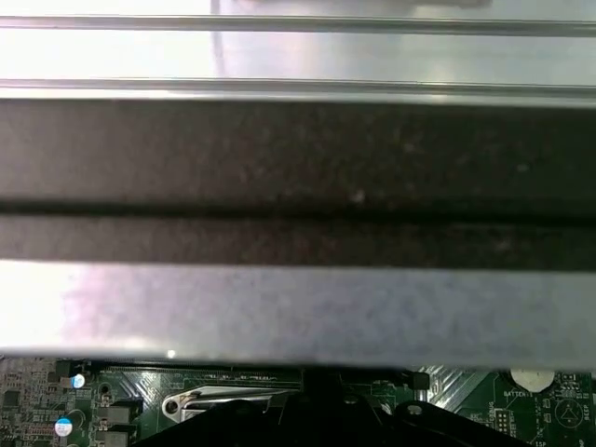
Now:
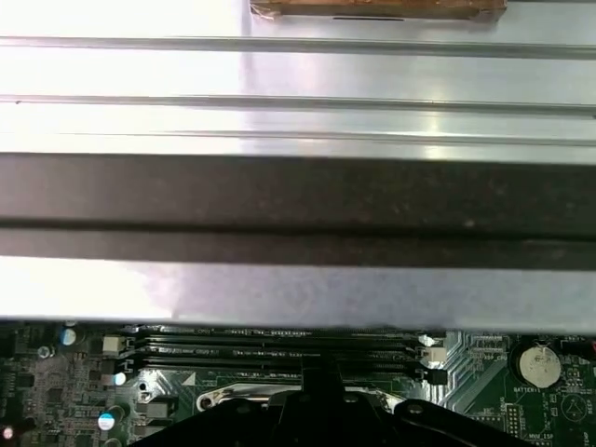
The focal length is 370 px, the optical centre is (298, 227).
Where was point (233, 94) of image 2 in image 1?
[207, 77]
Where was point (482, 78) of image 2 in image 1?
[475, 58]
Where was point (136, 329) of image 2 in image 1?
hidden
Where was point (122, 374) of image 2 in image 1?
[81, 376]
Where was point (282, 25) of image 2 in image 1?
[260, 3]
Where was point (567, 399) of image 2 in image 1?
[562, 405]
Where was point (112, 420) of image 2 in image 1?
[69, 425]
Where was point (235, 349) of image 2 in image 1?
hidden
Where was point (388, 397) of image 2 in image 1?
hidden
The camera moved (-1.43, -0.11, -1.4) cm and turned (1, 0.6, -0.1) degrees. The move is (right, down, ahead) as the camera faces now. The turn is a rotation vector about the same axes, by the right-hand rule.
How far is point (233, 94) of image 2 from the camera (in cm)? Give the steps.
In image 1: (207, 77)
Lens distortion: small
Corrected for the turn = (207, 77) rotated by (-1, -0.6, 0.1) degrees = (204, 84)
Disparity in x = 204 - 233 = -29 px
Pixels from centre = 204 - 298 = -94 px
Depth = (focal length · move right - pixels from centre · move ahead) / disparity = (370 · (-1.43) - (-94) · (-1.4)) / (-29) = (-529.1 - 131.6) / (-29) = -660.7 / (-29) = 22.8 cm
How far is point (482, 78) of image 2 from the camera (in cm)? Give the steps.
In image 1: (475, 58)
Lens distortion: small
Corrected for the turn = (475, 58) rotated by (-1, -0.6, 0.1) degrees = (469, 67)
Disparity in x = 469 - 482 = -13 px
Pixels from centre = 469 - 298 = 171 px
Depth = (focal length · move right - pixels from centre · move ahead) / disparity = (370 · (-1.43) - 171 · (-1.4)) / (-13) = (-529.1 - (-239.4)) / (-13) = -289.7 / (-13) = 22.3 cm
